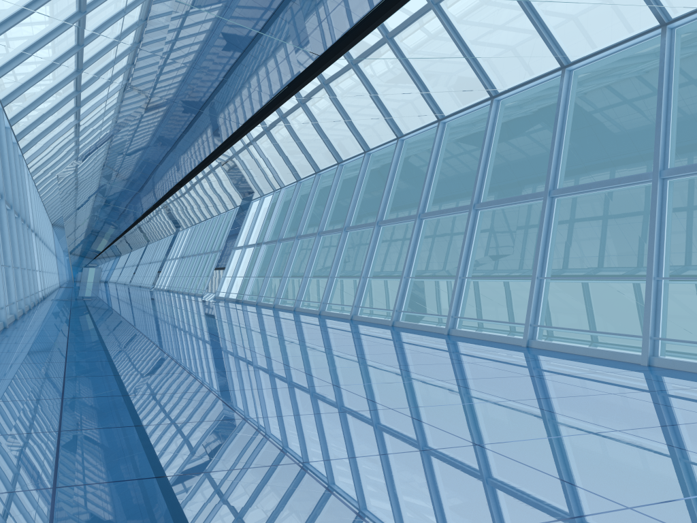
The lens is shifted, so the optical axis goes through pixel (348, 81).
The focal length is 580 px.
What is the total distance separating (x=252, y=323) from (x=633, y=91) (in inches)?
2037

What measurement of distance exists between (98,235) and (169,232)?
5.30 m

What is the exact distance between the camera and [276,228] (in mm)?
39473

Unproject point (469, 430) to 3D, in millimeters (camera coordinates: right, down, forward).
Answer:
(707, 2024, 3352)

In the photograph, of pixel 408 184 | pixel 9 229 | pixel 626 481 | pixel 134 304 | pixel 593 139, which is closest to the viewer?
pixel 626 481

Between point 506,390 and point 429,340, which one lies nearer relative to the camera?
point 506,390

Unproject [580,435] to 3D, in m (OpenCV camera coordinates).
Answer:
(1.33, 2.02, 3.29)

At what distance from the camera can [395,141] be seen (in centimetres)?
1553

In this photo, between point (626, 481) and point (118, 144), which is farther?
point (118, 144)

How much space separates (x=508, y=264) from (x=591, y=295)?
8.83 m

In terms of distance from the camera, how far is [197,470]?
2.52m

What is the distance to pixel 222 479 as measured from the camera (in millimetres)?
2418

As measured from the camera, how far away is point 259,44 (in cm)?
751

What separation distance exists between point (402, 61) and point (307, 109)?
2668mm

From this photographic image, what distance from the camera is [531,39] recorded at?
8075 millimetres

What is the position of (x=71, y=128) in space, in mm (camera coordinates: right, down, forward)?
(-6711, 1125, 13944)

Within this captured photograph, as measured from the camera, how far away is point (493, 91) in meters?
11.2

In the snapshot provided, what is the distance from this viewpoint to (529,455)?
9.40ft

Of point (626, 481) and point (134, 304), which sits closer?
point (626, 481)

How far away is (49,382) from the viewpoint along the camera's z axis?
451cm

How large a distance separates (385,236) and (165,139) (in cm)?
2609

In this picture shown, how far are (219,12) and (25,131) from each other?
437 inches

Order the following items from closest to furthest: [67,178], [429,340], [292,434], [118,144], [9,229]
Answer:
[292,434]
[429,340]
[9,229]
[118,144]
[67,178]
